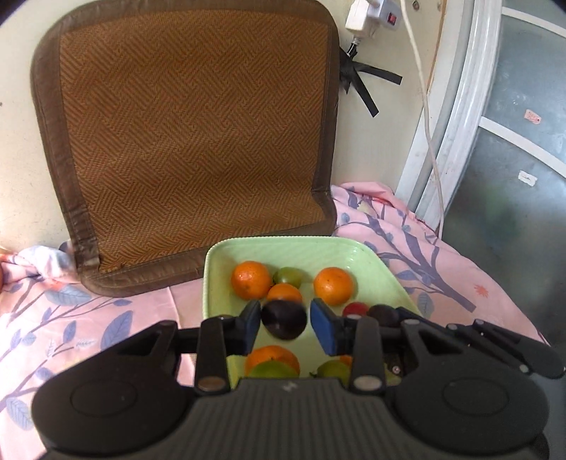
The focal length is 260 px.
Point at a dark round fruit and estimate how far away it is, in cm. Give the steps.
Location: (283, 318)
Opposite edges: (281, 339), (285, 300)
Apparent size = √((285 − 281)² + (339 − 300)²) = 39 px
Physical size ≈ 2.2 cm
Depth = focal length × physical size / apparent size = 260 × 2.2 / 39 = 14.7 cm
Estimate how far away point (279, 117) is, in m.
0.305
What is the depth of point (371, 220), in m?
0.411
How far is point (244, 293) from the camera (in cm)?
24.1
